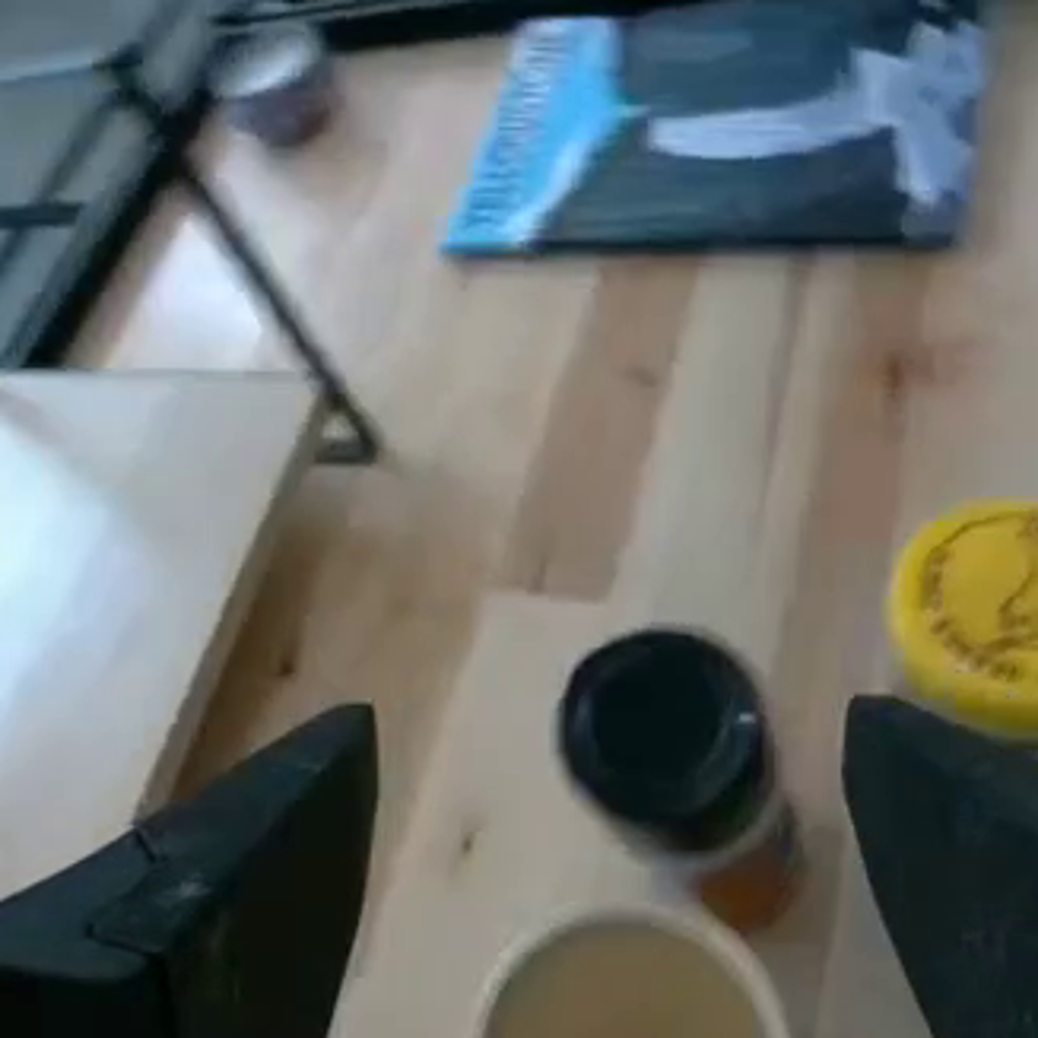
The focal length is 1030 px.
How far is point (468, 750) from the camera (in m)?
0.344
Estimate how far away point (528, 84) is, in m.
0.510
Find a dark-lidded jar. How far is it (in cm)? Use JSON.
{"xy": [665, 741], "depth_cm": 21.6}
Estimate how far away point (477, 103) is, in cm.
53.0
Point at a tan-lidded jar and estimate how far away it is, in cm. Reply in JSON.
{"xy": [633, 1020], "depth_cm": 18.8}
